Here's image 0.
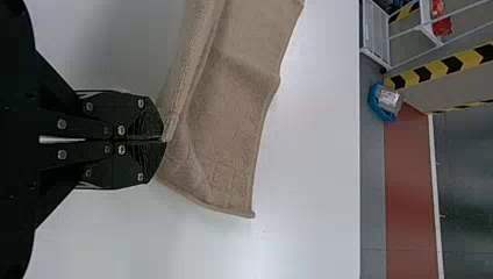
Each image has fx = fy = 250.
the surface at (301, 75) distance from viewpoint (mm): 441
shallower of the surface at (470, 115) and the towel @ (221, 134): towel @ (221, 134)
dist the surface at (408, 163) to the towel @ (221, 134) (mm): 2418
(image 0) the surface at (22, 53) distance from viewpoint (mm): 99
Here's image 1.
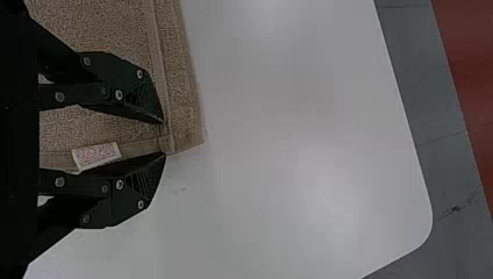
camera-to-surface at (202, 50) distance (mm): 228
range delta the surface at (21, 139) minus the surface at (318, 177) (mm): -157
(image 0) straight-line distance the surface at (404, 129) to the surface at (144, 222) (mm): 2545
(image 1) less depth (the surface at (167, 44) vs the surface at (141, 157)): surface at (141, 157)
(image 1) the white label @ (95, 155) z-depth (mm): 183
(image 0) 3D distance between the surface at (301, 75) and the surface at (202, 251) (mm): 318
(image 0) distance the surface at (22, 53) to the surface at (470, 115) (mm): 4523
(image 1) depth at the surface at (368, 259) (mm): 260
